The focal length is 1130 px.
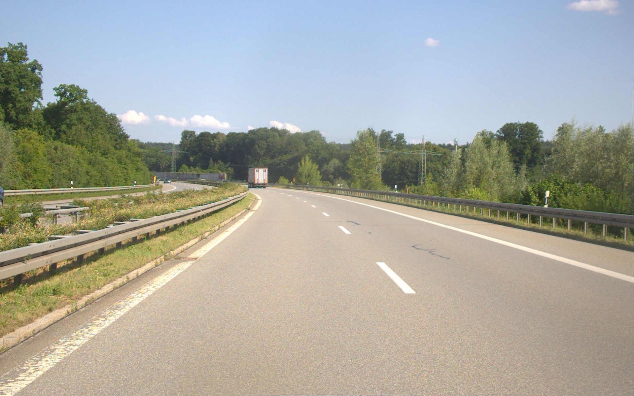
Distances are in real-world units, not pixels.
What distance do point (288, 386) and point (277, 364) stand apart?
892 mm

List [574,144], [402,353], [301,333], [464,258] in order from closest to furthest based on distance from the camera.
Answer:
[402,353]
[301,333]
[464,258]
[574,144]

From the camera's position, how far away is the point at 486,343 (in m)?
10.8

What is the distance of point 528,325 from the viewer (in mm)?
12153

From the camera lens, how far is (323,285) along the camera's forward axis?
16708 mm

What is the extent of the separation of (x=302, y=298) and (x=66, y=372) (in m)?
6.07

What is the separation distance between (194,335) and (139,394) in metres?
3.14

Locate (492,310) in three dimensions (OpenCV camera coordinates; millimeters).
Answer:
(2141, 1393, 13651)

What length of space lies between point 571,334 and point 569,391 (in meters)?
3.22

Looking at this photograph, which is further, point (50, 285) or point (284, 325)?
point (50, 285)

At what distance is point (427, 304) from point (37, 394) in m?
6.98

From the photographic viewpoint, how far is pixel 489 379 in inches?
346

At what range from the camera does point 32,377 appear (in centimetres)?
872

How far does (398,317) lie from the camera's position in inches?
503

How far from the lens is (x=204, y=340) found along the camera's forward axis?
1085 cm

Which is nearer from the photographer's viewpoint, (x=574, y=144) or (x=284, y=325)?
(x=284, y=325)

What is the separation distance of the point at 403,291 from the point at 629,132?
1576 inches

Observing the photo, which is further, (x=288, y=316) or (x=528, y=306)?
(x=528, y=306)

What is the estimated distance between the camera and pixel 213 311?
43.5ft

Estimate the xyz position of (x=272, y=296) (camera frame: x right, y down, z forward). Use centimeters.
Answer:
(-56, 135, 1500)

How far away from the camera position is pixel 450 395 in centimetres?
818

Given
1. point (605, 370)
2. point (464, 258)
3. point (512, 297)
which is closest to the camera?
point (605, 370)

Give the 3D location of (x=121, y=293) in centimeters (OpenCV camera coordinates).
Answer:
(-263, 134, 1537)
